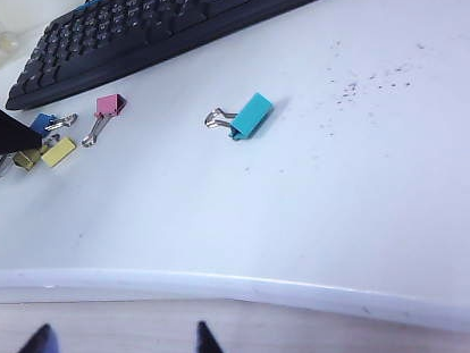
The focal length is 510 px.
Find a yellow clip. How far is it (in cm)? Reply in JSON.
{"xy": [65, 146], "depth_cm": 40.5}
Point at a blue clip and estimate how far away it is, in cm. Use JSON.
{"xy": [244, 122], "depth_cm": 28.4}
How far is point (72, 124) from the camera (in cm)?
44.3
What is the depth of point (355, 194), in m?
0.219
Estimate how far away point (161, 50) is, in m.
0.419
